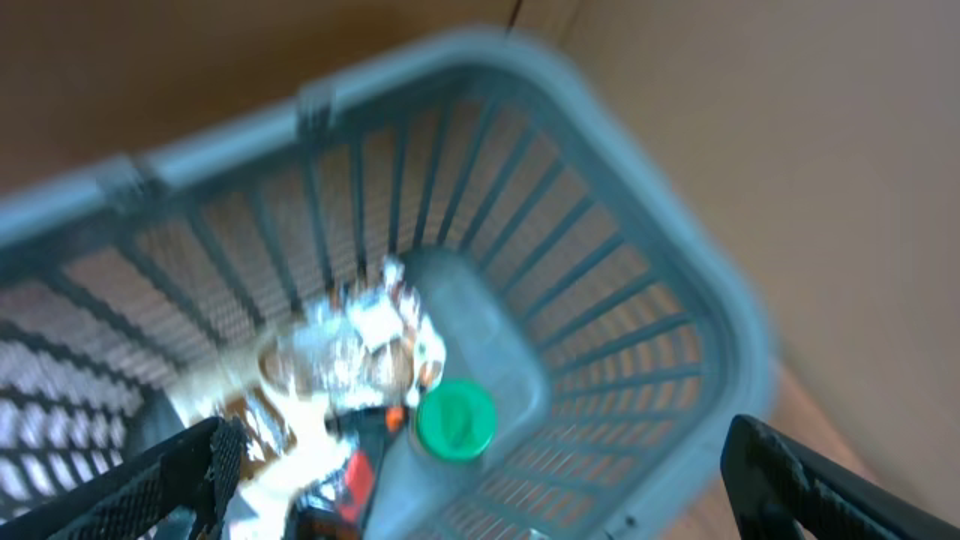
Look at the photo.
**Question:** how far is the grey plastic basket at pixel (x=447, y=158) off the gripper centerline, left or right? I need it in centimetres. Just the number. Count right as positive.
**Answer:** -2.9

**Question:** Forward distance along the gripper's axis, fingertips to the grey plastic basket at pixel (x=447, y=158)? I need it in centimetres. Just the number.
**Answer:** 35.0

